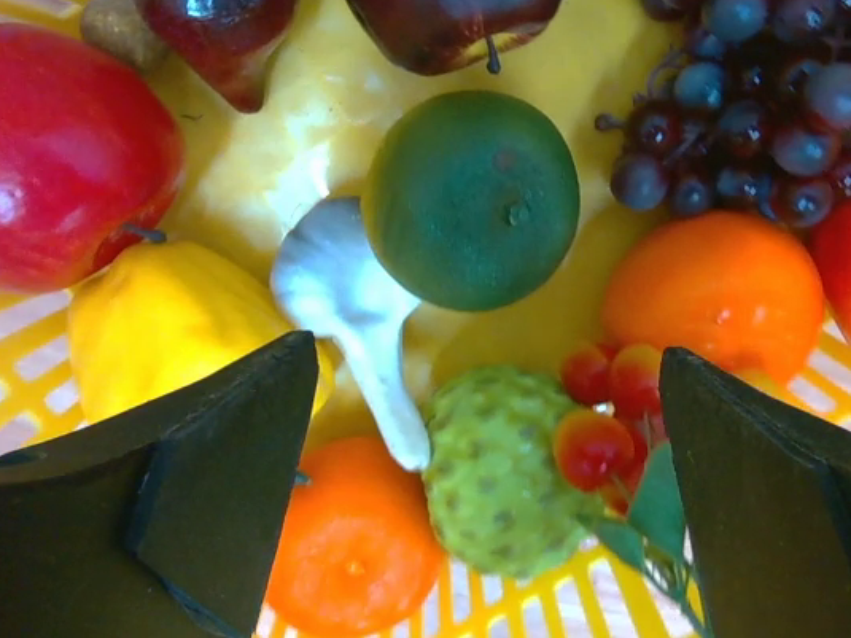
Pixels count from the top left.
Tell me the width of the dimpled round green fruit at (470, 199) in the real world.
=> 7.1 cm.
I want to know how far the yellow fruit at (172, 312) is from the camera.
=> 19.8 cm.
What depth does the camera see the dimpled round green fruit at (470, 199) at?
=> 19.0 cm.
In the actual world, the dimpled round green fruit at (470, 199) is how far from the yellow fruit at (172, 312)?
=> 10.2 cm.
